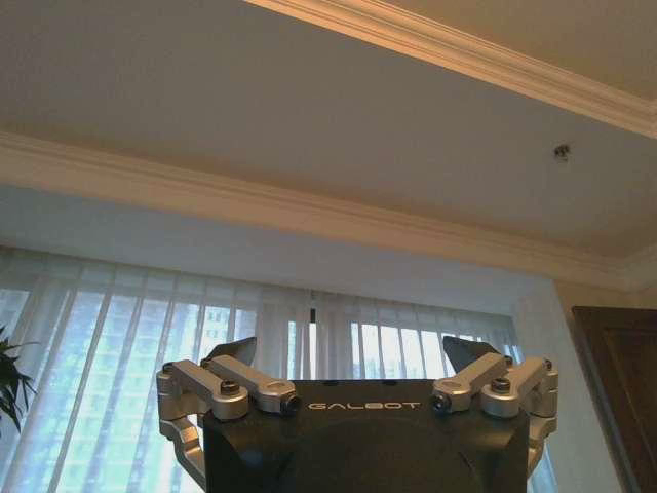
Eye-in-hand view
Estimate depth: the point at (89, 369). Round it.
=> 2.2m
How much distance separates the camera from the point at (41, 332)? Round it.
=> 2.3m
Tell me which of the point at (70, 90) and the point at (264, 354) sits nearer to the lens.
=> the point at (70, 90)
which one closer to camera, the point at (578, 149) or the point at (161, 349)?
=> the point at (578, 149)
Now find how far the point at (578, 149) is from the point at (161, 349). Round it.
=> 2.5m
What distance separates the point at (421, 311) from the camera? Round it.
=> 3.3m
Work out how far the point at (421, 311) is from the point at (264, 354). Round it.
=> 1.3m
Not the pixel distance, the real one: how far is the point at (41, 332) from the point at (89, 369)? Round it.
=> 0.4m
